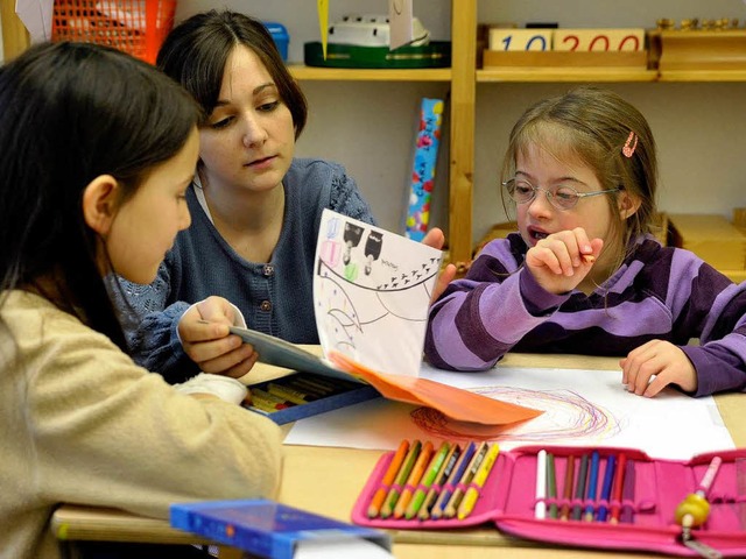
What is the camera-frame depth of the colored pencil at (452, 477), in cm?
199.6
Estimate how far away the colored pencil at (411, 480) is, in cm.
199.8
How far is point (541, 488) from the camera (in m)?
1.975
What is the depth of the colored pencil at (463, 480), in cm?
199.1
